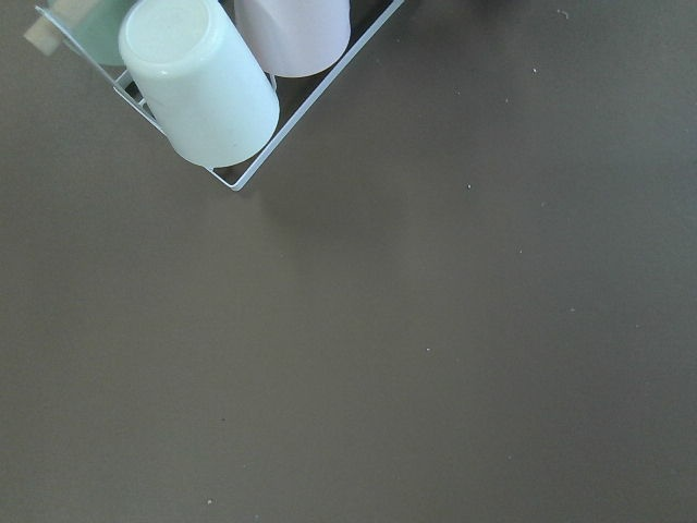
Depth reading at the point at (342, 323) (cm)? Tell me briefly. 39.3 cm or so.
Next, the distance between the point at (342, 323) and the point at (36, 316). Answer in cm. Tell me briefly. approx 24.0 cm
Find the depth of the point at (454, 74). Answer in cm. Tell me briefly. I'd estimate 40.7 cm.
